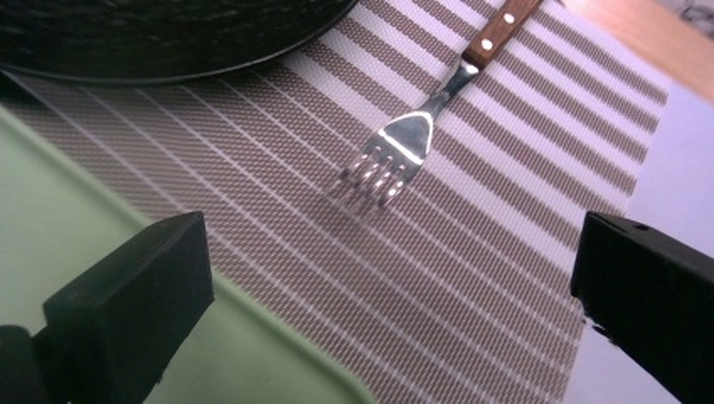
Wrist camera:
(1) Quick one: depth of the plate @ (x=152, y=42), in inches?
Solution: about 5.4 inches
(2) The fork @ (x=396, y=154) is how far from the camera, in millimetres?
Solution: about 156 millimetres
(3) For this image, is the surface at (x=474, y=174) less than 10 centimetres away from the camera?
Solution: no
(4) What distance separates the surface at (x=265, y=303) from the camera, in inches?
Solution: about 5.0 inches
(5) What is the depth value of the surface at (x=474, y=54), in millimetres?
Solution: about 172 millimetres
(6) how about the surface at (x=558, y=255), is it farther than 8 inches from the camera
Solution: no
